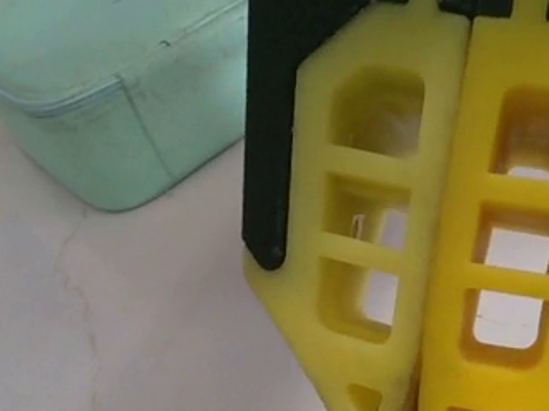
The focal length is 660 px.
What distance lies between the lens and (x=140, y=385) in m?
0.339

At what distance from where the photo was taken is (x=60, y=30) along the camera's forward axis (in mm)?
479

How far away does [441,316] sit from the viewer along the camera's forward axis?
0.256 ft

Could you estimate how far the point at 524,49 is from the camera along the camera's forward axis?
0.068 metres

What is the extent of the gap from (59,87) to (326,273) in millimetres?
363

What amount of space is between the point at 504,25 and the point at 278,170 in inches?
1.23

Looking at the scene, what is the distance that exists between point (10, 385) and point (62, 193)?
0.166 metres

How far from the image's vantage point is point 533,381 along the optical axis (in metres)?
0.075

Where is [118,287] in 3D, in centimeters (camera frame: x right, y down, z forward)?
(-9.2, 4.9, 40.2)

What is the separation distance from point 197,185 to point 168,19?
108mm

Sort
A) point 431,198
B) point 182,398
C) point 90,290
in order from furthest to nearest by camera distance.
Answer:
point 90,290 > point 182,398 > point 431,198

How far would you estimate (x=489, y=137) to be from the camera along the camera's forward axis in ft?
0.234

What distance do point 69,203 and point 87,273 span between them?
8.1cm

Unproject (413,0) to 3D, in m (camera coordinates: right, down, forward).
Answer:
(0.015, -0.022, 0.072)

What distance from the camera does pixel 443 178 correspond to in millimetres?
74

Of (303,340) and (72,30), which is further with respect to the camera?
(72,30)

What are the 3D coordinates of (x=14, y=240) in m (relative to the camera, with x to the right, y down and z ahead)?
(-0.176, 0.025, 0.469)

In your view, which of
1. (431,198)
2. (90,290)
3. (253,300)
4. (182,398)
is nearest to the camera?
(431,198)

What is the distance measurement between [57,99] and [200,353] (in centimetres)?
17.5

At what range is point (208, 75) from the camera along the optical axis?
0.442 metres

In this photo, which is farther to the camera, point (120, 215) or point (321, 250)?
point (120, 215)

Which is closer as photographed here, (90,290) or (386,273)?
(386,273)

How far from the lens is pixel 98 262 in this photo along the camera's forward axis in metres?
0.425
